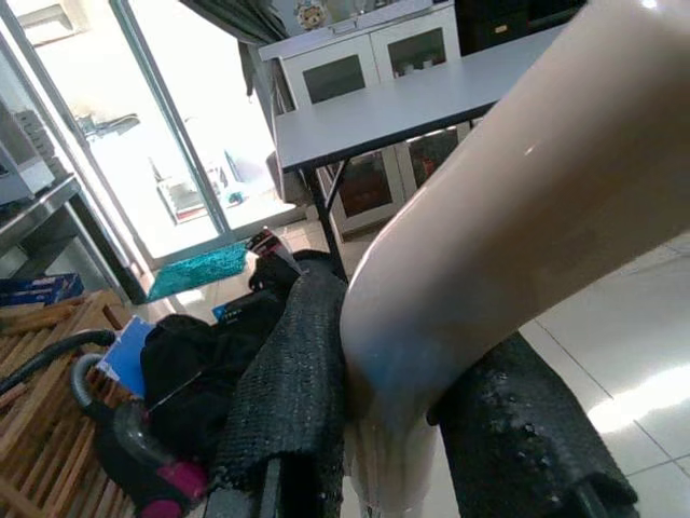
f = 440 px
Point 90,459 has a depth from the camera of 102.8 centimeters.
Point 65,342 has a depth from the camera of 102.2 centimeters.
Point 417,500 has a depth from the camera of 10.7 centimeters.
Point 98,441 has a depth from the camera of 100.5 centimeters.
Point 91,488 has a depth from the camera of 104.4 centimeters.
Point 126,408 has a depth from the camera of 104.5 centimeters.
